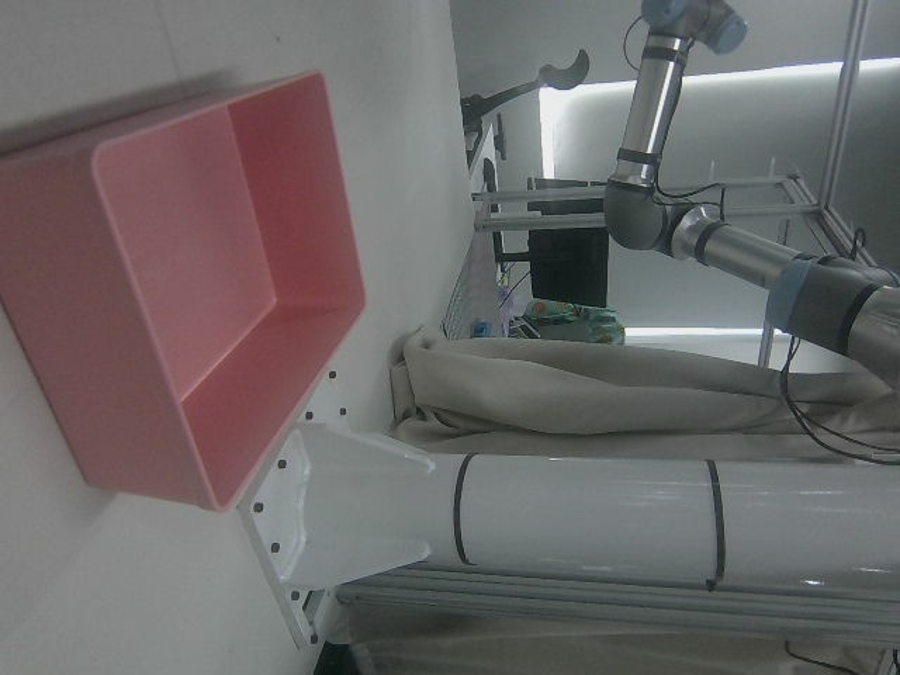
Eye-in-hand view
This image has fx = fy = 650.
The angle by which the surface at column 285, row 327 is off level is 88 deg.
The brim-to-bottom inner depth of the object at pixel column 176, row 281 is 9.9 centimeters.
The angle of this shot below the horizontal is 13 deg.
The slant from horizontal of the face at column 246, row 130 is 89 deg.
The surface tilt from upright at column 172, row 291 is 90 deg.
